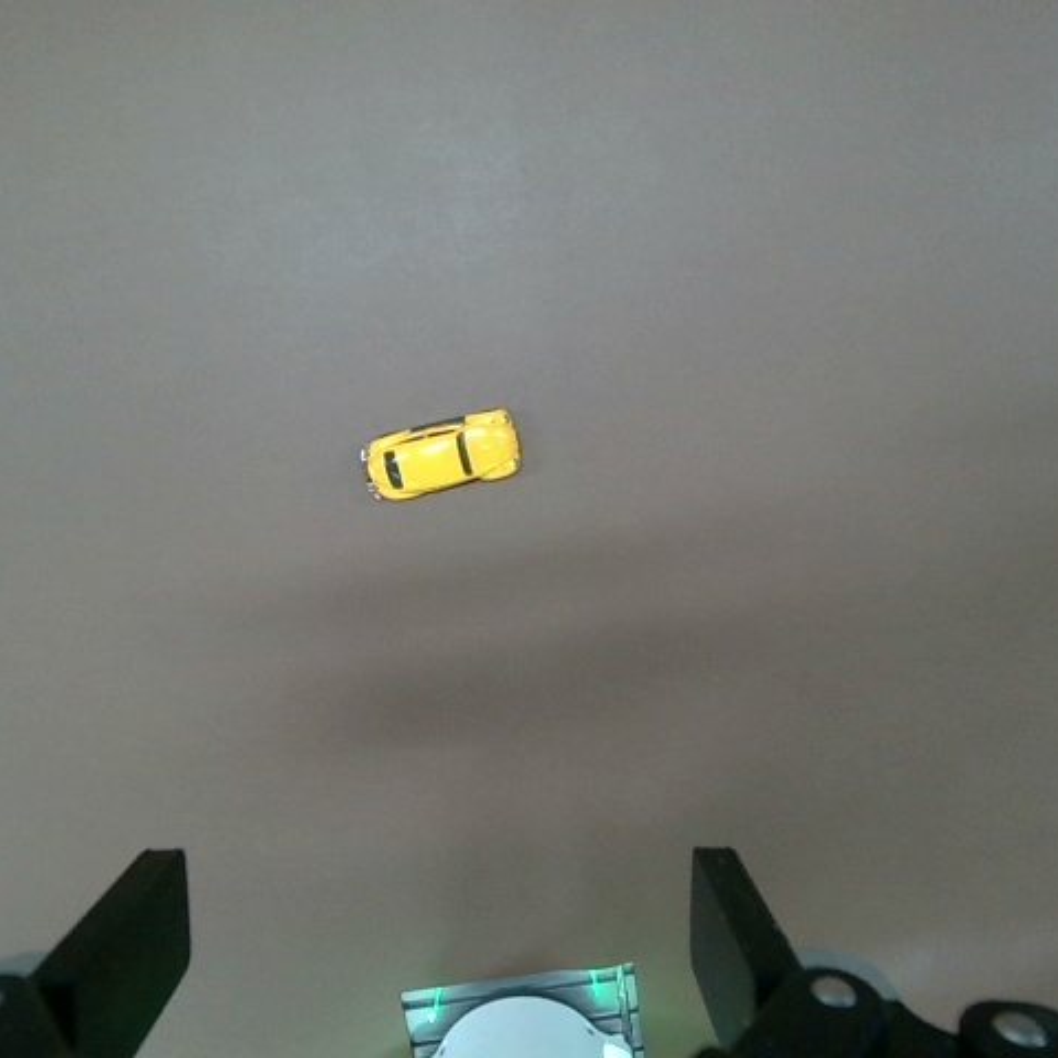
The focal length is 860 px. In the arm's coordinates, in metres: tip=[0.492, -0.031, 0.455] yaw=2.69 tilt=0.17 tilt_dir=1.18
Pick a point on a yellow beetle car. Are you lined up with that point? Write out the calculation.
Yellow beetle car: at (448, 452)
Going straight down, the gripper lands at: (474, 470)
Offset right in the picture ~ -0.017 m
Offset up in the picture ~ 0.013 m
Picture right, in the arm's axes = (cos(yaw), sin(yaw)) = (cos(2.69), sin(2.69)) = (-0.900, 0.436)
Picture up, in the arm's axes = (-sin(yaw), cos(yaw)) = (-0.436, -0.900)
Move = offset right * picture right + offset up * picture up = -0.017 * (-0.900, 0.436) + 0.013 * (-0.436, -0.900) = (0.010, -0.019) m
Target = tip + move = (0.492, -0.031) + (0.010, -0.019) = (0.502, -0.050) m
Length of the move = sqrt(0.010**2 + (-0.019)**2) = 0.021 m
Lined up (within 0.02 m)? 0.021 >= 0.02, so no
